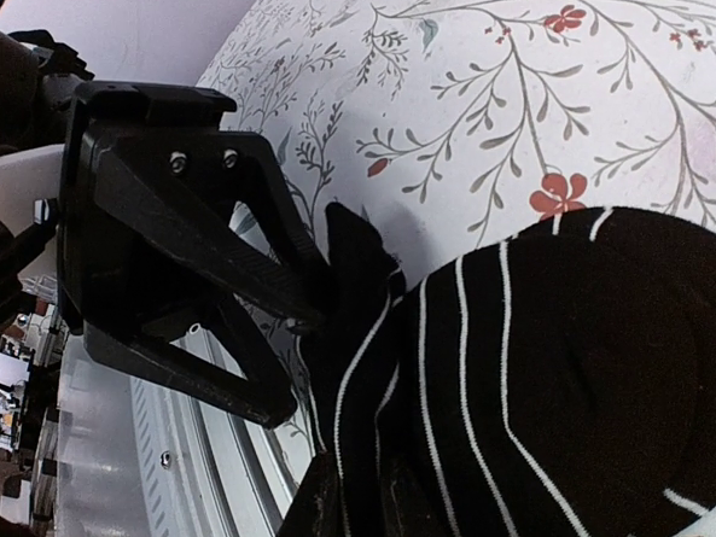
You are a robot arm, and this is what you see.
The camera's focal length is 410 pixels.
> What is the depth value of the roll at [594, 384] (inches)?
Somewhere near 3 in.
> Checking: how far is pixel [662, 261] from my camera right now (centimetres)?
7 cm, roughly.
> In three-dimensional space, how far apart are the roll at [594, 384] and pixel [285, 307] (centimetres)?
Roughly 7 cm.
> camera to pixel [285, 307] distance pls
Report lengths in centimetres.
Approximately 10 cm.
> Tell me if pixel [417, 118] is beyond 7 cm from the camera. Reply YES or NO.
YES
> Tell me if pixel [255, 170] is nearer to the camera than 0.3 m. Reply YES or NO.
YES
